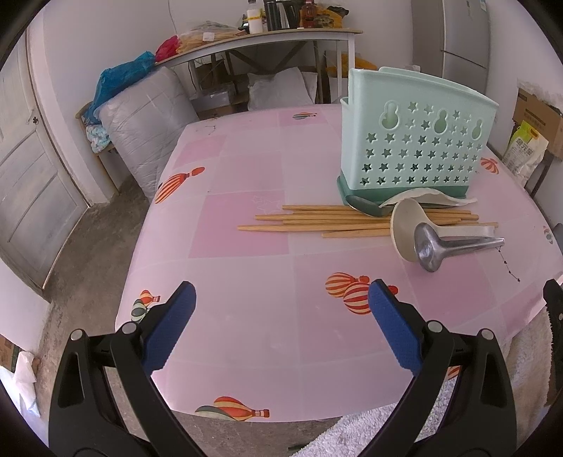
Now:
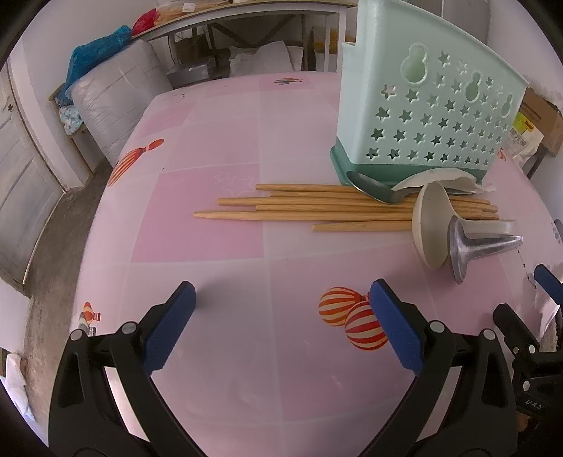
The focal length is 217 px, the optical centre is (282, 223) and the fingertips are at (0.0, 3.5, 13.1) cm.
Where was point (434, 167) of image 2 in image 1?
[414, 188]
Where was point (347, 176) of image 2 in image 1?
[346, 199]
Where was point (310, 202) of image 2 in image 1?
[321, 217]
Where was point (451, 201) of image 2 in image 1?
[429, 213]
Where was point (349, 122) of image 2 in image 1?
[347, 159]
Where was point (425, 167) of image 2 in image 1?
[408, 188]
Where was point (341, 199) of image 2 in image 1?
[342, 215]
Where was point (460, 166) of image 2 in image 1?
[439, 185]
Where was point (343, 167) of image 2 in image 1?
[345, 192]
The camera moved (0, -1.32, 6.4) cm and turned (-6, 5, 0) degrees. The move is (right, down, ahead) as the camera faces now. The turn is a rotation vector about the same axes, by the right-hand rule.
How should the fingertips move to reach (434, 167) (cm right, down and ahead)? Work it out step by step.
Same point in image 1: (414, 188)
Lens distortion: too large to triangulate
Estimated depth ≈ 15.0 cm
Right of the camera ≈ 13.2 cm
Down from the camera ≈ -4.9 cm
Offset = (right, down, depth) - fingertips = (13.2, -4.9, 15.0) - (0.0, 3.5, 13.1) = (13.2, -8.4, 1.9) cm
Would the fingertips close on that exact spot? no
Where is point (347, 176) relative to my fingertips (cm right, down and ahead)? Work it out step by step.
Same point in image 1: (346, 199)
Lens distortion: small
With the camera's turn undone = (346, 199) rotated by (6, -5, 0) degrees = (327, 176)
Parallax in x = 327 - 347 = -20 px
Pixels from centre = 327 - 282 = 45 px
Depth = (focal length · move right - pixels from centre · move ahead) / parallax = (217 · 0 - 45 · 6.4) / (-20) = (0 - 288) / (-20) = -288 / (-20) = 14.4 cm
Right of the camera ≈ 4.5 cm
Down from the camera ≈ -3.3 cm
Offset = (right, down, depth) - fingertips = (4.5, -3.3, 14.4) - (0.0, 3.5, 13.1) = (4.5, -6.8, 1.3) cm
Would the fingertips close on that exact spot? no
